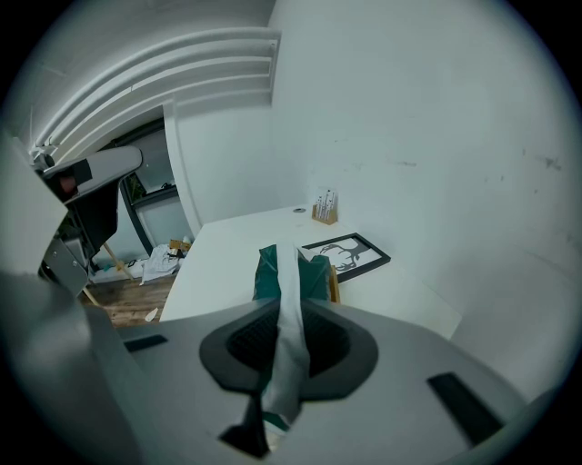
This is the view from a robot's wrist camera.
What's farther from the viewpoint: pixel (364,163) or pixel (172,194)? pixel (172,194)
What's farther from the viewpoint: pixel (311,179) or pixel (281,158)? pixel (281,158)
What's farther from the viewpoint: pixel (201,275) or pixel (242,136)? pixel (242,136)
Work out how far pixel (166,267) is from the camera's viewpoint. 1.123 m
Give the 3D distance separating pixel (166,267) and pixel (311,179). 1.637 m
